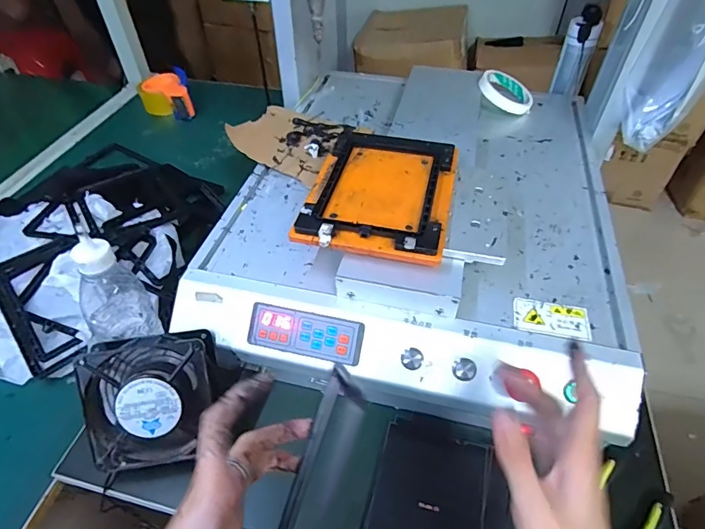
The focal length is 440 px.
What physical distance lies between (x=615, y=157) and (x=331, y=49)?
1.412 m

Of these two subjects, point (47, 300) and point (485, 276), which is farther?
point (47, 300)

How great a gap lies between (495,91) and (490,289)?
39.6 cm

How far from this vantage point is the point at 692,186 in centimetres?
177.5

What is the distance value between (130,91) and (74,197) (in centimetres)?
52.8

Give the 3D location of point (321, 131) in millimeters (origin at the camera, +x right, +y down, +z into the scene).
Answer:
(-46, -197, 653)

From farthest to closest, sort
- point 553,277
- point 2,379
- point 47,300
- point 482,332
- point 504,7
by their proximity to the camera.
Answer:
point 504,7
point 47,300
point 2,379
point 553,277
point 482,332

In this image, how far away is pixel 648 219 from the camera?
189.6 centimetres

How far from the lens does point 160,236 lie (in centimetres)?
63.1

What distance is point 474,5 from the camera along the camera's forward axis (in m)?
2.081

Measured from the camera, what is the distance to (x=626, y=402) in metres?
0.396

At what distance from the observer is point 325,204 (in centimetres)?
46.9

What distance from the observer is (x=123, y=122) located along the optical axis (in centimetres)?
95.4

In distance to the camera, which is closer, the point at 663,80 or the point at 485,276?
the point at 485,276

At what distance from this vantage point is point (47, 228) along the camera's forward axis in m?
0.633

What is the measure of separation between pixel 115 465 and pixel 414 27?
6.025 feet

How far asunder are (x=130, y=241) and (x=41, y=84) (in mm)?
1048

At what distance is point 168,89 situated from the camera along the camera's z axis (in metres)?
0.942

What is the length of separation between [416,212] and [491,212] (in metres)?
0.084

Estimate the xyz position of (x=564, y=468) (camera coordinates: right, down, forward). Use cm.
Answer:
(12.5, 12.0, 25.9)

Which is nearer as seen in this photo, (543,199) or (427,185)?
(427,185)

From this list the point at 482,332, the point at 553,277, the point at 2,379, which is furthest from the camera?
the point at 2,379

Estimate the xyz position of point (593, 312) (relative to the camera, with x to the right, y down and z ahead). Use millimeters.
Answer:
(238, 47, 433)
